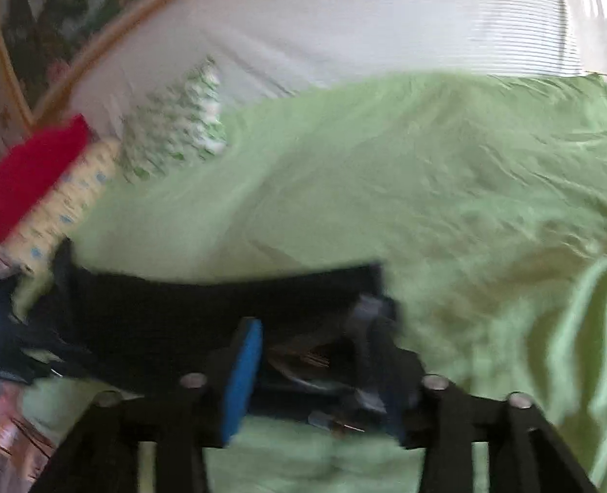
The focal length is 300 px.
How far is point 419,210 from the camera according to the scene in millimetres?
281

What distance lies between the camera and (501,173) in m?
0.27

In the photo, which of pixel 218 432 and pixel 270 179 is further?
pixel 270 179

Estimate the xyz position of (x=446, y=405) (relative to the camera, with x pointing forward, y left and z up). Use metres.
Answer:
(0.064, -0.037, -0.042)

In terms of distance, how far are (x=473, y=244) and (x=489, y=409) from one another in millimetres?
189

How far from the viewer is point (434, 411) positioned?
0.219 feet

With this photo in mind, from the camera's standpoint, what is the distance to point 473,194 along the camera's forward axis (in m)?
0.27

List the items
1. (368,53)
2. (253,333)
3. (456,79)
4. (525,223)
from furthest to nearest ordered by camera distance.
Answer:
(368,53) > (456,79) > (525,223) > (253,333)

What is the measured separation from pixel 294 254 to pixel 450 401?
0.25 m

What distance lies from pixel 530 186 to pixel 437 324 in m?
0.20

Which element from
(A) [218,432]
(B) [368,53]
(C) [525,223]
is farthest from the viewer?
(B) [368,53]

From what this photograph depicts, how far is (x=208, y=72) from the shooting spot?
575mm

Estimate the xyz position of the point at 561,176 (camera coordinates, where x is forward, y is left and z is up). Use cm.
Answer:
(23.2, -28.4, 7.8)

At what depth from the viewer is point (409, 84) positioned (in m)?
0.49

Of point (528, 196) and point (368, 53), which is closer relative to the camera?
point (528, 196)

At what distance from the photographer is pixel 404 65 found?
50.4 centimetres

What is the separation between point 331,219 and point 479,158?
19.5cm

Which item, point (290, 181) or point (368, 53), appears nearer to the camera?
point (290, 181)

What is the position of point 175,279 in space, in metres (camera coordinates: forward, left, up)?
(0.368, 0.169, -0.044)

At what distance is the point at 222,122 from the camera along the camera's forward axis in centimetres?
63.1

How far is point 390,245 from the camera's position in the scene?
0.26 metres

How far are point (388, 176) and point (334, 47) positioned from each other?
37.4 cm

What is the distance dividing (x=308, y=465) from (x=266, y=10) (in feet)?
2.38
